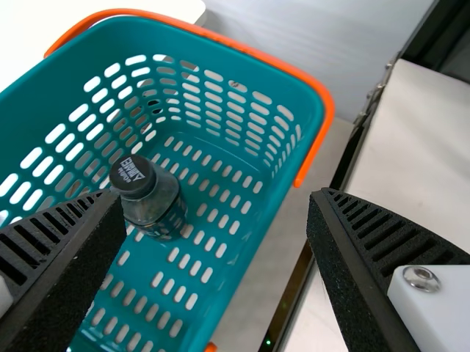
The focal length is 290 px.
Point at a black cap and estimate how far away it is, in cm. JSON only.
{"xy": [133, 176], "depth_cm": 25.8}
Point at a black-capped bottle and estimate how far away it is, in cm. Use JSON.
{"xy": [154, 204], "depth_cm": 28.3}
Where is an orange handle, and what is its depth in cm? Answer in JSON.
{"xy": [87, 22], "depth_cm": 29.3}
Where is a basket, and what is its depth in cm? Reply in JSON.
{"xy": [157, 87], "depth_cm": 39.7}
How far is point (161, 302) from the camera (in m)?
0.366
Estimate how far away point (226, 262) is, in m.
0.388
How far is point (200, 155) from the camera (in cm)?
45.7
